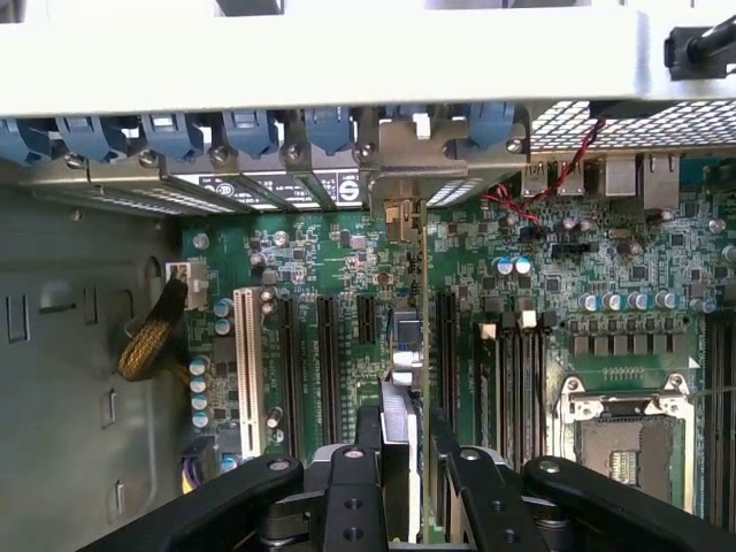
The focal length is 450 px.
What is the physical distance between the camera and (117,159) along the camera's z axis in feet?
0.402

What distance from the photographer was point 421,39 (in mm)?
82

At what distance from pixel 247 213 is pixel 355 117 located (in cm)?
12.6

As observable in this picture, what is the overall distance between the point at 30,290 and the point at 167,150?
70 millimetres

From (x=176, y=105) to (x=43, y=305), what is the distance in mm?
102

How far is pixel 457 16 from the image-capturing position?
0.082 meters

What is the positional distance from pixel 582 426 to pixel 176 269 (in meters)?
0.221

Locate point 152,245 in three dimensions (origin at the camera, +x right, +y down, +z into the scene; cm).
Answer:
(-10.4, -1.7, 21.8)

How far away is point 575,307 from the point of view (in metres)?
0.237

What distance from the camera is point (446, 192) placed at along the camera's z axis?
0.169m

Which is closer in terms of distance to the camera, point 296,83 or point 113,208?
point 296,83

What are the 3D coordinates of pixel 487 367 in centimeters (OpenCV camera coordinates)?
(6.3, 4.5, 23.8)

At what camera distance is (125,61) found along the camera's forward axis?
8.2 centimetres

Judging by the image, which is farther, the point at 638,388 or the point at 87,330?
the point at 638,388

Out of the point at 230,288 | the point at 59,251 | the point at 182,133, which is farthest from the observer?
the point at 230,288

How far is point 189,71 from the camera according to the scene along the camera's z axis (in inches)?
3.23

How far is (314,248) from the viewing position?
0.236 m
